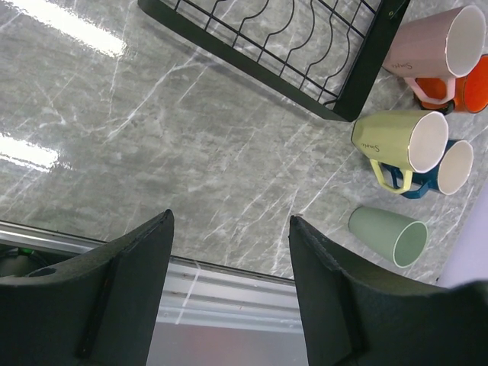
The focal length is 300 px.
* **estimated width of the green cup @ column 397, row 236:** 68 mm
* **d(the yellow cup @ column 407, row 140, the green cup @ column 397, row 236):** 144 mm
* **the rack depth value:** 414 mm
